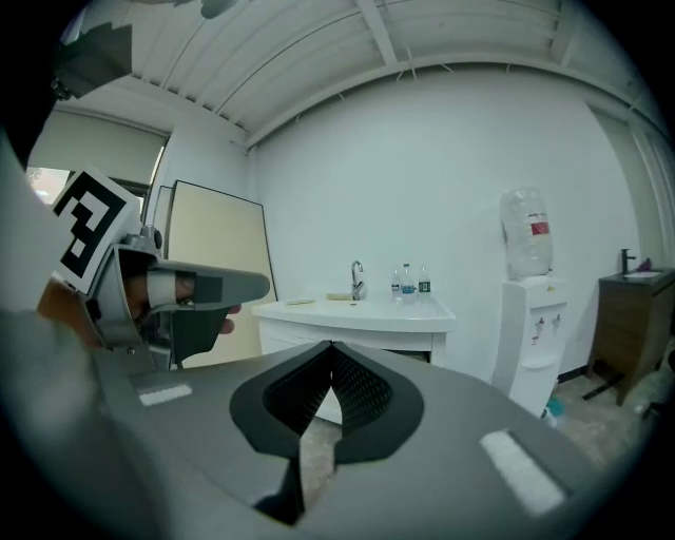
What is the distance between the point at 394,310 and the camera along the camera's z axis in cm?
67.5

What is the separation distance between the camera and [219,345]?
0.99 m

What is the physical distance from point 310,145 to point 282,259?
3.891ft

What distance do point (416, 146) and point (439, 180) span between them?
32.9cm

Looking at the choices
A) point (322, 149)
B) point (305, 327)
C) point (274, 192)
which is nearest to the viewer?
point (305, 327)

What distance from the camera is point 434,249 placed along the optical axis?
0.91 metres

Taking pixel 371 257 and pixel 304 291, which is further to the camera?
pixel 304 291

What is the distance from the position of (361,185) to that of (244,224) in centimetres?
115.9

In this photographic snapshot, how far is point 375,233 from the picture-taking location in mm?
1080

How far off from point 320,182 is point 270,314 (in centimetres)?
112.3

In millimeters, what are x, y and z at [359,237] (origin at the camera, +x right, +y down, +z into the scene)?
(154, -214, 1137)

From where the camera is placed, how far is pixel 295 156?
142.9cm

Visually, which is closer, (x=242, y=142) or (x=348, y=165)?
(x=348, y=165)

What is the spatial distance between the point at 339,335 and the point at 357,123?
5.412ft

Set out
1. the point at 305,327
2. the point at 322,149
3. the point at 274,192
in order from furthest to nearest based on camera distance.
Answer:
the point at 274,192 → the point at 322,149 → the point at 305,327

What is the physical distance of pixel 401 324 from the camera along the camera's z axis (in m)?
0.53

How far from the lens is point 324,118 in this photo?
4.206 ft

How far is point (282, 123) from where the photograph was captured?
4.818 ft

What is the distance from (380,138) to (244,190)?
1644 millimetres

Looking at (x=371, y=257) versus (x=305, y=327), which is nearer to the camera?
(x=305, y=327)

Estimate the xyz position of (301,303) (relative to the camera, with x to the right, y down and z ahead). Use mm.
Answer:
(-252, 247, 1063)

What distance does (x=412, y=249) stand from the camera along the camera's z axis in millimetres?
969

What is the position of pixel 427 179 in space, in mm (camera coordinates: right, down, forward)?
(601, -586, 907)
